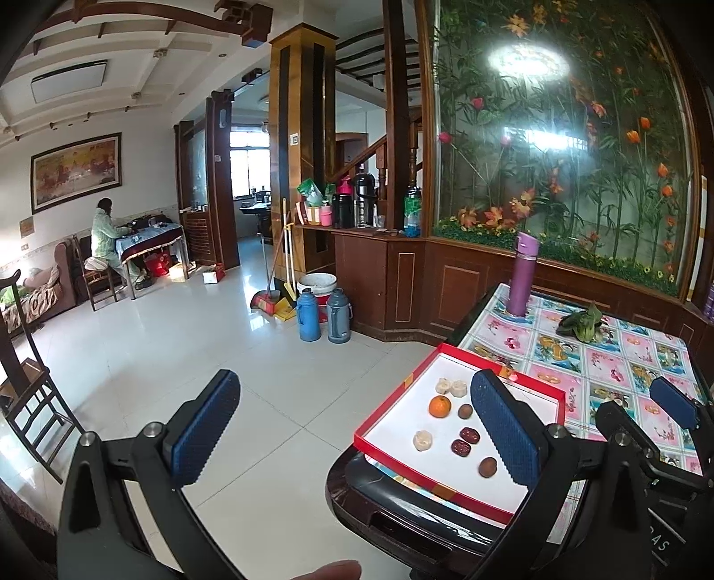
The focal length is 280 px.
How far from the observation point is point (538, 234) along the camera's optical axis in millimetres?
1276

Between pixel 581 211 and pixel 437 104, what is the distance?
1.040 meters

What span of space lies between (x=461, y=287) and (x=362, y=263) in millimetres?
648

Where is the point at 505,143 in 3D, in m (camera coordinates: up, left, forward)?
(0.830, -0.839, 1.180)

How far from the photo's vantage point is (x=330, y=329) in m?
1.853

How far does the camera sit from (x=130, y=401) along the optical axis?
114.3 centimetres

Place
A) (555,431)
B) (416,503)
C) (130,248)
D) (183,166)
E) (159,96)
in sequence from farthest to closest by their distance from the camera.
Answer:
(183,166) > (159,96) > (130,248) > (416,503) > (555,431)

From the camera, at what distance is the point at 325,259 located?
2.358 m

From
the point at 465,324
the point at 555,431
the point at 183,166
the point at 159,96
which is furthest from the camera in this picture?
the point at 183,166

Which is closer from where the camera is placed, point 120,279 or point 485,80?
point 485,80

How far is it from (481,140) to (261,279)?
262.1cm

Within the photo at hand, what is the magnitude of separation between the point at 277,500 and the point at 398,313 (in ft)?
4.428

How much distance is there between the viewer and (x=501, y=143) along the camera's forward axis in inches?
47.00

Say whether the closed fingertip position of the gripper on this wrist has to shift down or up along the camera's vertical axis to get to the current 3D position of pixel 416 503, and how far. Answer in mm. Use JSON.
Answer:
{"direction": "down", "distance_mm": 201}

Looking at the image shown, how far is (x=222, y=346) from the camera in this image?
1.790 m

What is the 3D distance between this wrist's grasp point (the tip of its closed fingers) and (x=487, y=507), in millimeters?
252

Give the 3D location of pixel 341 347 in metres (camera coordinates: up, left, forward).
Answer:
(-0.357, 0.081, 1.817)

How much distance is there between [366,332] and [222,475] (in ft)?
4.392

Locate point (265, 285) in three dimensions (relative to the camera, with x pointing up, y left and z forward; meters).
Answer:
(0.090, 0.958, 2.874)

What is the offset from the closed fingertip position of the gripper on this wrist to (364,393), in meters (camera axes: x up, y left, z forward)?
(-0.502, -0.058, 1.287)

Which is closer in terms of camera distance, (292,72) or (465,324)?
(465,324)

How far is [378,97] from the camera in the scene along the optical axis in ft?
12.859

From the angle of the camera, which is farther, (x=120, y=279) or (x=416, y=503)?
(x=120, y=279)

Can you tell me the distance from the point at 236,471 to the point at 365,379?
34.46 inches

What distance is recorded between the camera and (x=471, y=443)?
303 millimetres

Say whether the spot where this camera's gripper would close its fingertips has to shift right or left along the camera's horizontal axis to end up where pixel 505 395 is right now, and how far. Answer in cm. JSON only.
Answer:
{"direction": "right", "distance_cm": 5.4}

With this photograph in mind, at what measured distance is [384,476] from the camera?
0.274 meters
